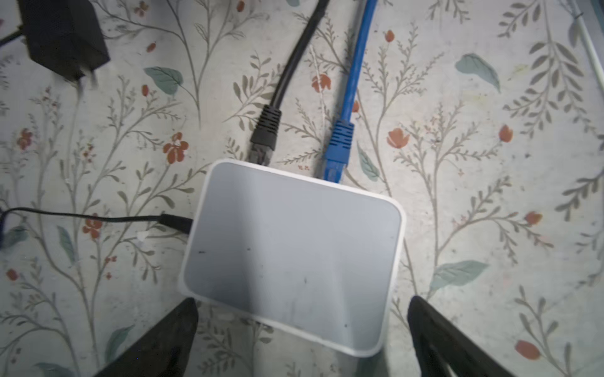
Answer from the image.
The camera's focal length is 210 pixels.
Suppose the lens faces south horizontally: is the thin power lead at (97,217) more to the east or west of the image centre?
east
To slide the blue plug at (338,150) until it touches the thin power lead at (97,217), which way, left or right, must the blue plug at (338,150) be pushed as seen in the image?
left
